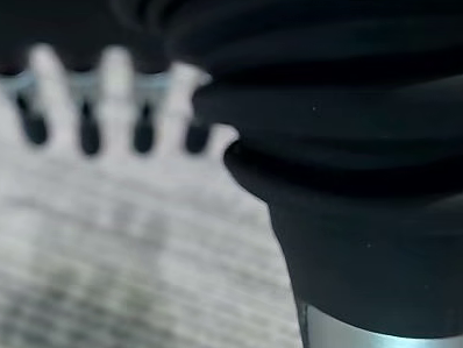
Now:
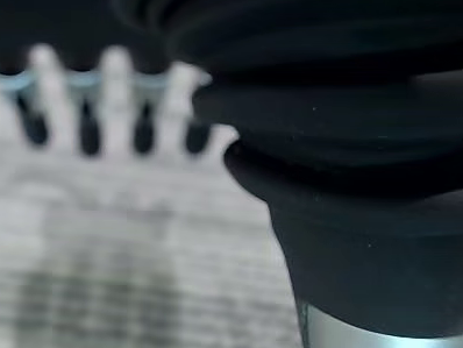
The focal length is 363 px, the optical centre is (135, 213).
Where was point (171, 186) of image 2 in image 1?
[225, 233]
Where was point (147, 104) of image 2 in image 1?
on the gripper
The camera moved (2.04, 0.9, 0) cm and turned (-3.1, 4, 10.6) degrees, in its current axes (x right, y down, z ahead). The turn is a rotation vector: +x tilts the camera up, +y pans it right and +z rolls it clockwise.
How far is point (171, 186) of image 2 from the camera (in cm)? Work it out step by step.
Same point in image 1: (225, 233)
Lens distortion: small
Corrected for the turn = (225, 233) rotated by (3.1, -4, -10.6) degrees = (199, 199)
Shift in x = 199 - 171 = 28 px
Pixels from centre = 199 - 135 = 64 px
Depth = (focal length * move right - pixels from centre * move ahead) / shift = (363 * 2.04 - 64 * 0) / 28 = (740.52 - 0) / 28 = 740.52 / 28 = 26.4 cm
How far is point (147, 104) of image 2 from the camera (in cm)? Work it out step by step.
Same point in image 1: it moves with the camera, so can't triangulate
Depth ≈ 16.3 cm
